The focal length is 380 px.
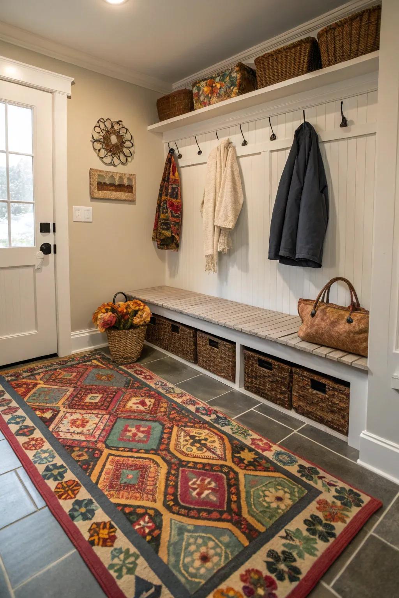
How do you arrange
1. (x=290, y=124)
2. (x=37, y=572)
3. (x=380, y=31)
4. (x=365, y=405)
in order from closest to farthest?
(x=37, y=572) → (x=380, y=31) → (x=365, y=405) → (x=290, y=124)

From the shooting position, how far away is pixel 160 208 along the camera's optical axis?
3.51 meters

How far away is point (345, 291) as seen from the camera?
2375 millimetres

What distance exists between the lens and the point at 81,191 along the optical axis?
3.13 metres

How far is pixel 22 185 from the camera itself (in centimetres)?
279

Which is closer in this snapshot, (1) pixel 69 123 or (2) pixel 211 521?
(2) pixel 211 521

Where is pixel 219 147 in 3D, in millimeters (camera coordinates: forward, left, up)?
(2982, -159, 1183)

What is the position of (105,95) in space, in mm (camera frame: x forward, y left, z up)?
(3166, 782, 1688)

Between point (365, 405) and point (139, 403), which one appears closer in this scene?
point (365, 405)

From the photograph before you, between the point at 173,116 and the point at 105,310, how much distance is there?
175 cm

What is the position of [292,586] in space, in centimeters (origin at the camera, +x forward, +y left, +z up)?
(117, -29, -88)

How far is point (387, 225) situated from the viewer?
62.7 inches

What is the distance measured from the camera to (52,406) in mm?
2295

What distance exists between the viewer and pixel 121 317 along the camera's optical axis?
117 inches

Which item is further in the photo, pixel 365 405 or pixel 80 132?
pixel 80 132

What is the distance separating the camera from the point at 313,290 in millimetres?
2570

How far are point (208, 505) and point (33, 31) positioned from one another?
123 inches

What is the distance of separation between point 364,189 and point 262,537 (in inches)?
74.3

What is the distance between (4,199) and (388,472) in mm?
2850

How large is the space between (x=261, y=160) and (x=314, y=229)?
820 millimetres

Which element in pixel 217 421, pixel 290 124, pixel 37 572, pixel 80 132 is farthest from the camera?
pixel 80 132

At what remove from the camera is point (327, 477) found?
168 centimetres

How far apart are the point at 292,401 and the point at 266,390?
18cm
